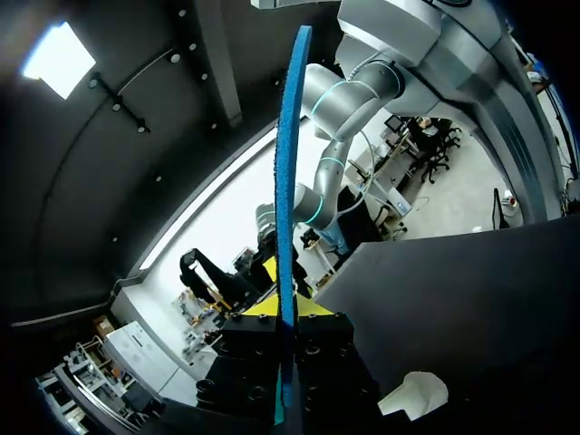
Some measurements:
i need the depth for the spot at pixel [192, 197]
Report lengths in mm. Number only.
2768
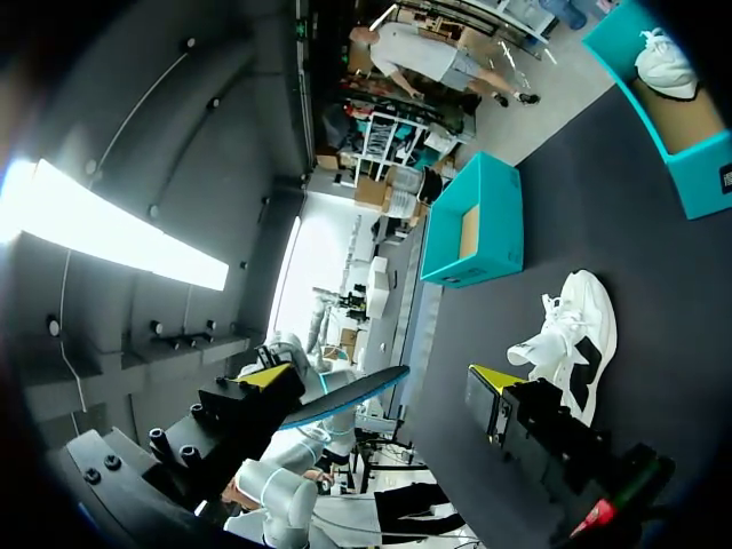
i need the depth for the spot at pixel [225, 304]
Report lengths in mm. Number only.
3836
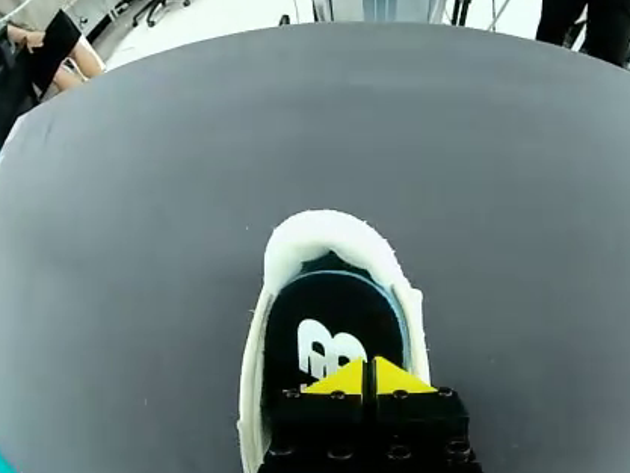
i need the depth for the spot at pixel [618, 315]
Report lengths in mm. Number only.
163
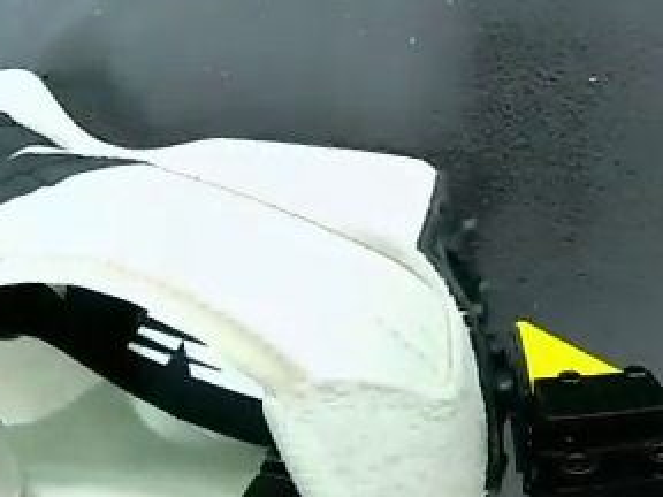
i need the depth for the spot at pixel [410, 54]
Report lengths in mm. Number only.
150
